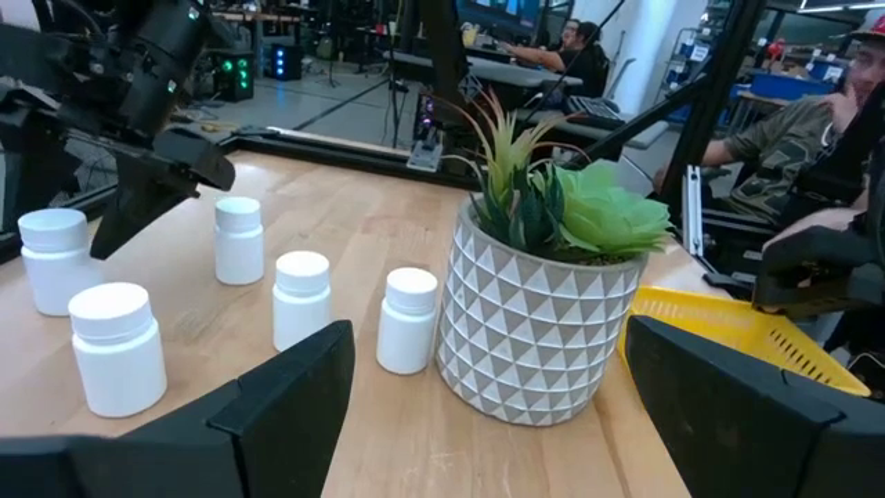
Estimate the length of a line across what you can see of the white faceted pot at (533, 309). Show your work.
True span ≈ 11.8 cm
Edges: (445, 298), (613, 351)
Apparent span = √((613 - 445)² + (351 - 298)²) = 176 px
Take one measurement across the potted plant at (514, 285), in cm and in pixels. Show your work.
True span ≈ 16.8 cm
Edges: (463, 397), (567, 171)
Apparent span = √((567 - 463)² + (397 - 171)²) = 249 px
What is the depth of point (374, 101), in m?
4.550
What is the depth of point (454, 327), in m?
0.305
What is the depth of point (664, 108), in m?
0.699
